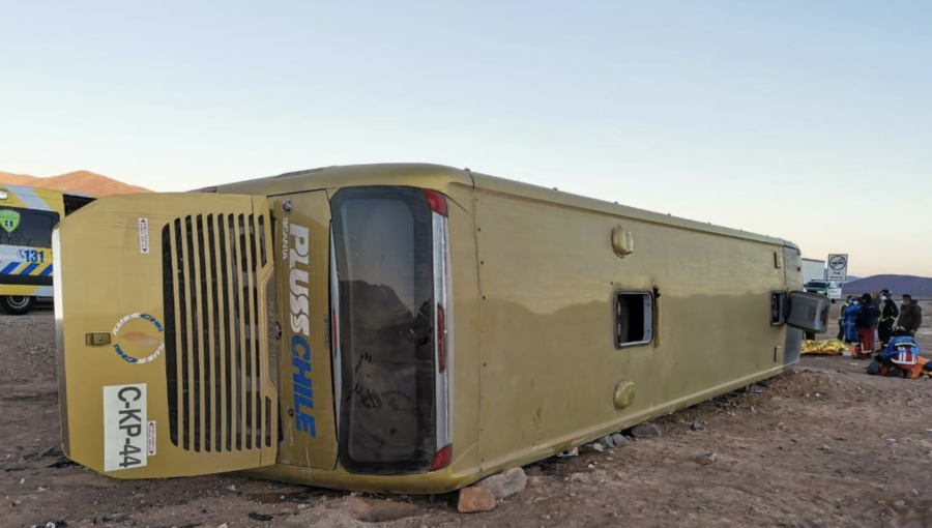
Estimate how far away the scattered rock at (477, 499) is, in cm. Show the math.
Opposite edges: (457, 502), (497, 500)
Real size: about 24.9 cm
Apparent size = sqrt((497 - 457)^2 + (502 - 500)^2) = 40 px
Focal length: about 630 px
Distance from the camera = focal length * real size / apparent size = 630 * 24.9 / 40 = 392.2 cm
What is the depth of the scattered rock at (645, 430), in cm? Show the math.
Opposite edges: (628, 431), (660, 430)
Real size: about 30.7 cm
Apparent size = sqrt((660 - 628)^2 + (431 - 430)^2) = 32 px
Distance from the camera = focal length * real size / apparent size = 630 * 30.7 / 32 = 604.4 cm
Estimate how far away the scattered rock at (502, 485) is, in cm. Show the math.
Opposite edges: (478, 485), (522, 468)
Real size: about 31.2 cm
Apparent size = sqrt((522 - 478)^2 + (485 - 468)^2) = 47 px
Distance from the camera = focal length * real size / apparent size = 630 * 31.2 / 47 = 418.2 cm
